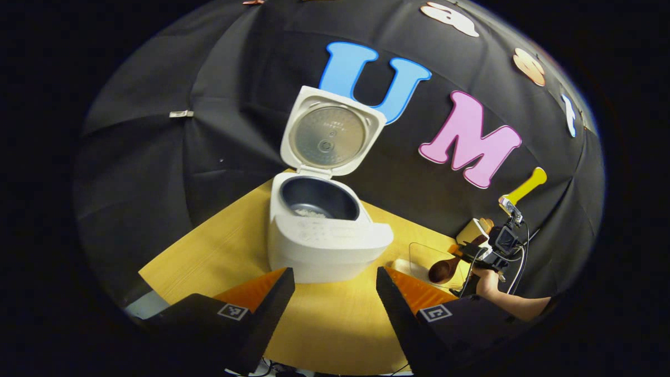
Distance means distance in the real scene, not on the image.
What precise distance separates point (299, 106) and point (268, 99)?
0.299m

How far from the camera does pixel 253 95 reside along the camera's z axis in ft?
1.811

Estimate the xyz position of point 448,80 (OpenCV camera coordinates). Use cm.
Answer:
(34.3, -37.9, 36.9)

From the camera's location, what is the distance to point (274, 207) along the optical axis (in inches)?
13.26

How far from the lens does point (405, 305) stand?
0.079 metres

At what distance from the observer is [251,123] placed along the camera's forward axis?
62.4 centimetres

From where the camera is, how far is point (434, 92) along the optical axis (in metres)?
0.411

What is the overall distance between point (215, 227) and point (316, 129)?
1.256 ft

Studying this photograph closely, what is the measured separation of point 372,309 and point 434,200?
1.763 feet

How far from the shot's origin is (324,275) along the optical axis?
12.52 inches

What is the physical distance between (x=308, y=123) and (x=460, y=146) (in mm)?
493

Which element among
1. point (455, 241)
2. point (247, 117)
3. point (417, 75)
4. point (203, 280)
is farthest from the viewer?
point (455, 241)

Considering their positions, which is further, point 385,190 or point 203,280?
point 385,190

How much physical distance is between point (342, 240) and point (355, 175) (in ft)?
1.483

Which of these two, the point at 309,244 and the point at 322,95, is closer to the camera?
the point at 309,244

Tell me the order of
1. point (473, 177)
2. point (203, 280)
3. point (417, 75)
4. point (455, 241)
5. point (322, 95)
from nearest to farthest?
point (203, 280), point (322, 95), point (417, 75), point (473, 177), point (455, 241)

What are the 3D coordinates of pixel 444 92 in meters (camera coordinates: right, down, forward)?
(0.333, -0.338, 0.399)

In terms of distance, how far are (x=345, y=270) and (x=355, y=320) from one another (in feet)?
0.477

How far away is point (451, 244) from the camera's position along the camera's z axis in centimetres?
71.3

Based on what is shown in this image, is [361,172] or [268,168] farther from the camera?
[268,168]

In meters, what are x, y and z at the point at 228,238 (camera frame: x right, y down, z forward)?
(-0.261, 0.137, 0.366)

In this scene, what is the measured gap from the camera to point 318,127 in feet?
1.367

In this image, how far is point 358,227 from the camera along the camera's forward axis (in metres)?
0.300
